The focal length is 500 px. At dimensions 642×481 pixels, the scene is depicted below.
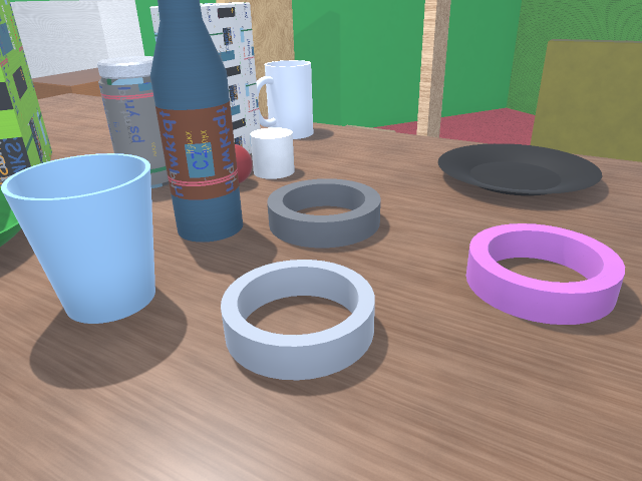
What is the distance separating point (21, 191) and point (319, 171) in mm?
337

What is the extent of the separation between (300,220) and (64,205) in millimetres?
184

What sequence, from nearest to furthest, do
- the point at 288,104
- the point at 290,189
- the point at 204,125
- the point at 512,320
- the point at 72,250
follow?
the point at 72,250 < the point at 512,320 < the point at 204,125 < the point at 290,189 < the point at 288,104

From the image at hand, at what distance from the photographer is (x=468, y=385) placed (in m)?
0.27

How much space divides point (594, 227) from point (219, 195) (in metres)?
0.33

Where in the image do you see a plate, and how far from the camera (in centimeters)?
(520,168), 57.2 centimeters

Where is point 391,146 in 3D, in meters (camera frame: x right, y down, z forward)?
(0.096, -0.128, 0.676)

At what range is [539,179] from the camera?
53.9 cm

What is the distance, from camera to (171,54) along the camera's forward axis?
0.37 metres

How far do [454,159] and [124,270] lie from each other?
402mm

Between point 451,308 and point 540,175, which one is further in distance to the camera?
point 540,175

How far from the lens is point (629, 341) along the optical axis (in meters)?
0.30

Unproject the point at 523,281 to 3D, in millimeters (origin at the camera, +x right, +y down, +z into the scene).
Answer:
(131, 26, 322)

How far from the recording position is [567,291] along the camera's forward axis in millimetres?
310

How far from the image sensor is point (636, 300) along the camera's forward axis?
341 mm

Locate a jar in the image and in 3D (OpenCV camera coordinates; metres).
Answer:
[132,111], at (-0.194, -0.133, 0.511)

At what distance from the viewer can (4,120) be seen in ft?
1.62

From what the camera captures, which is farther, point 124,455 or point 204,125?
point 204,125

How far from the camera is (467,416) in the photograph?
0.25 meters
